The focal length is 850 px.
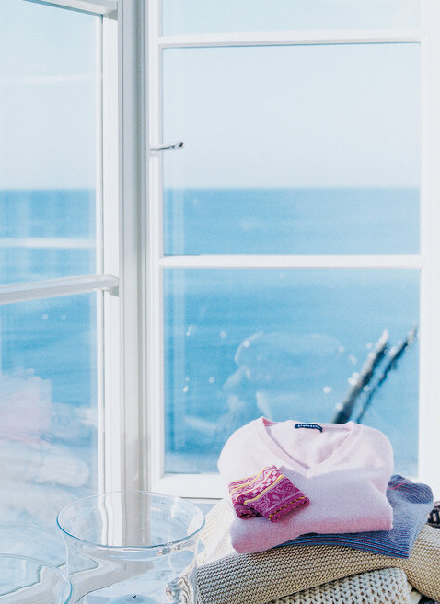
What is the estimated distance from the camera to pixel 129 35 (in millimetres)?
1642

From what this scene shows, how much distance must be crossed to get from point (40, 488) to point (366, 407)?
0.76 m

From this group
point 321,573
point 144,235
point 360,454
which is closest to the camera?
point 321,573

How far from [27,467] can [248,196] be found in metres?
0.71

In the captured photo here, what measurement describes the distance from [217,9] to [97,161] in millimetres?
401

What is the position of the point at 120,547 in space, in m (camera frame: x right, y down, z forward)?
(-0.13, 0.33, 1.12)

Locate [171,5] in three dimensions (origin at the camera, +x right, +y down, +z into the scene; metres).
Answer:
(-0.10, -0.59, 1.74)

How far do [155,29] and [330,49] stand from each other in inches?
14.0

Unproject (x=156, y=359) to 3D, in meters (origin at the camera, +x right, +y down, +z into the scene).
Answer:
(-0.13, 0.12, 1.73)

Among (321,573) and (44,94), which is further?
(44,94)

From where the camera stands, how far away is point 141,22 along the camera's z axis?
168cm

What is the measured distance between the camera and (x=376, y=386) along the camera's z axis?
73.4 inches

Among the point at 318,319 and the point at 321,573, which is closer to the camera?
the point at 321,573

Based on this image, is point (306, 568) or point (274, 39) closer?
point (306, 568)

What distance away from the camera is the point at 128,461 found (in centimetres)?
165

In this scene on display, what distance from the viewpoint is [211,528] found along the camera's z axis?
54.7 inches

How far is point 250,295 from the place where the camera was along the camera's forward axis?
1.79m

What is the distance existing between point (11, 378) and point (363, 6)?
1.02 meters

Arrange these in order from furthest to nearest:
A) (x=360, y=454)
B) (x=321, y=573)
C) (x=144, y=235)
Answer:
1. (x=144, y=235)
2. (x=360, y=454)
3. (x=321, y=573)

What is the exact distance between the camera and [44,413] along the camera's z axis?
1509 mm

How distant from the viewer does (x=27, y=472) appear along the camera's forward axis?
1451 mm

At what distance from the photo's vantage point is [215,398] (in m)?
1.82

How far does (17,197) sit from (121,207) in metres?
0.24
